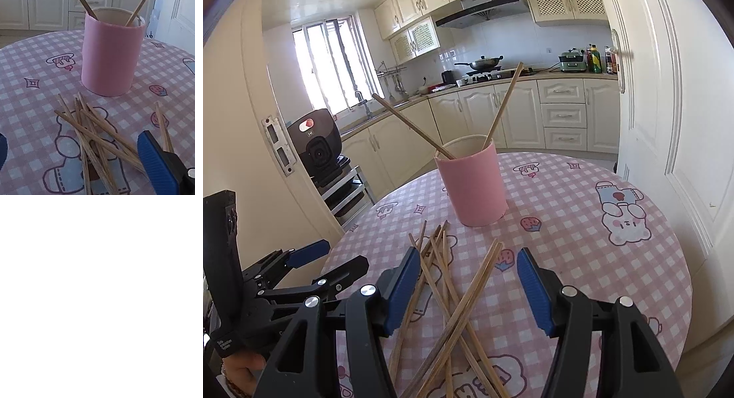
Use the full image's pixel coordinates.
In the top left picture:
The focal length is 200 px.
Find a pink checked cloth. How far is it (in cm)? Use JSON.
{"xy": [6, 108], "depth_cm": 25.5}
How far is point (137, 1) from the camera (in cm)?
167.8
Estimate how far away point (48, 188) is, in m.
0.172
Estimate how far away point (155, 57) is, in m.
0.380
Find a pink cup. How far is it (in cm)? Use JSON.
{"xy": [111, 53], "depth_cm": 24.1}
